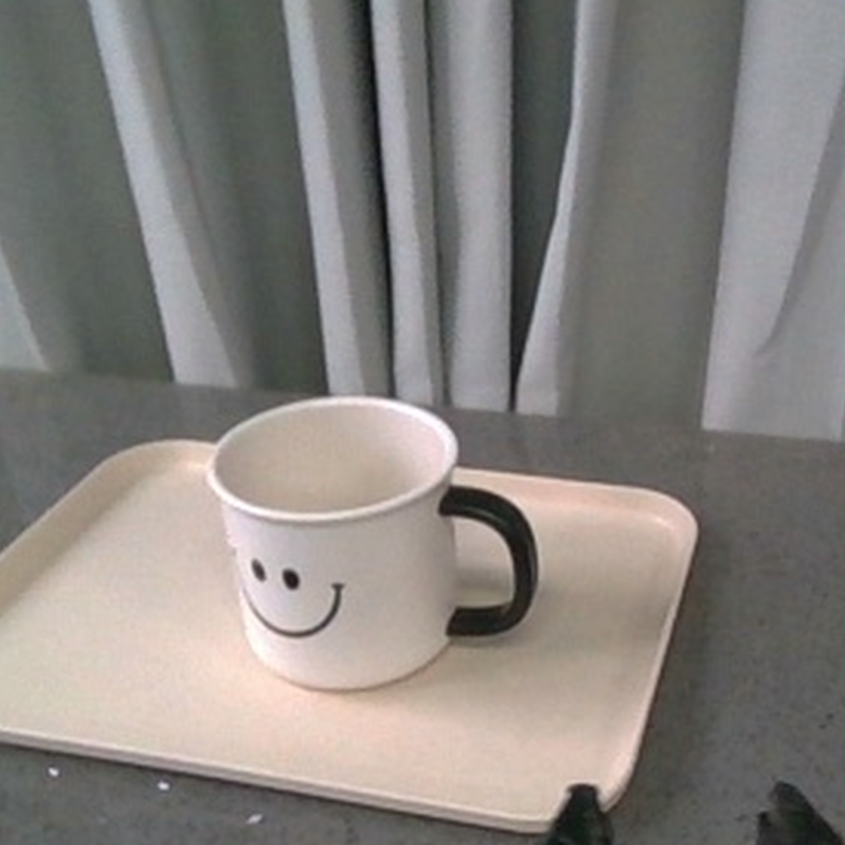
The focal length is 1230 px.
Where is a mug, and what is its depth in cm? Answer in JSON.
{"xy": [342, 542], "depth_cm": 43.9}
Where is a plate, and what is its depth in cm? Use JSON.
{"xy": [66, 659], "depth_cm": 50.9}
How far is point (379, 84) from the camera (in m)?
0.618
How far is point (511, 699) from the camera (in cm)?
48.4
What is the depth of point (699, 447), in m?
0.668
